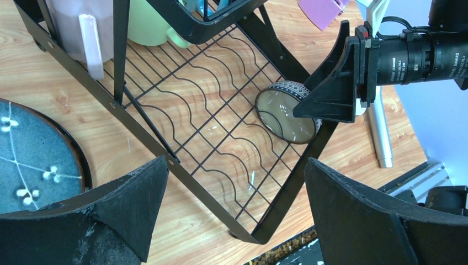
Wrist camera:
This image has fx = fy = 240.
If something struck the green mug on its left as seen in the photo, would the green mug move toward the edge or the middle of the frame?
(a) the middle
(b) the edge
a
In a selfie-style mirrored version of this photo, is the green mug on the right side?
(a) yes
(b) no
a
